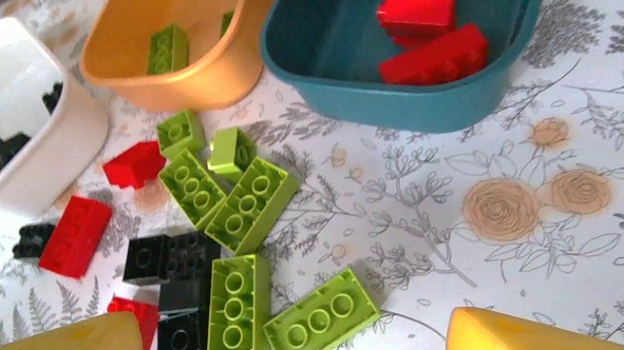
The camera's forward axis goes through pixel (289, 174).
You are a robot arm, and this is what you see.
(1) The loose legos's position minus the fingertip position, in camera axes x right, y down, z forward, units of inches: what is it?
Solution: (-1.1, -0.7, 7.5)
